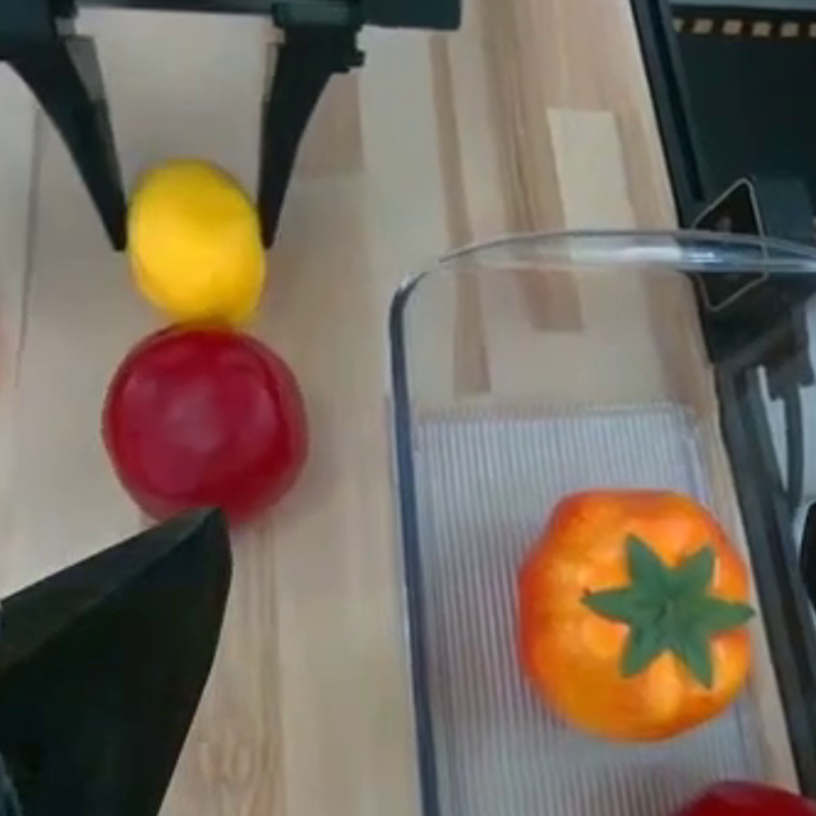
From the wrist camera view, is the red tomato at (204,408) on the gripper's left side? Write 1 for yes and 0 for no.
1
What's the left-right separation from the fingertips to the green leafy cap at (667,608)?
right 55mm
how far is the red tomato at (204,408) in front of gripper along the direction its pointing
125mm
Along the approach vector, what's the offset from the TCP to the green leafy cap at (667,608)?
101mm
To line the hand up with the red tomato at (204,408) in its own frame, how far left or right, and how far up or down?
left 82mm, then down 25mm
